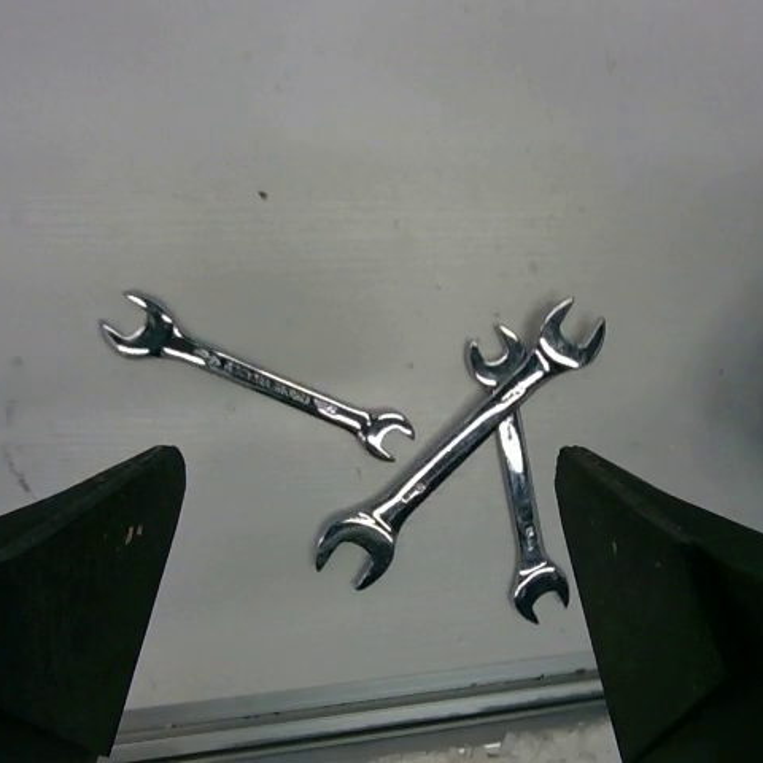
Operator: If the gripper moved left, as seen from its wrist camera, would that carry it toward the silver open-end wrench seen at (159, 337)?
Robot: yes
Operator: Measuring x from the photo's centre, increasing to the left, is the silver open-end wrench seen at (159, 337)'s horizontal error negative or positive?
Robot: positive
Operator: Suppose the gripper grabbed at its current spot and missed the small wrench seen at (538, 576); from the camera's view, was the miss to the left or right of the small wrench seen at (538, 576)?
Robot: left
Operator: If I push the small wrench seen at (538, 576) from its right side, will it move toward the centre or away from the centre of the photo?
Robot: toward the centre
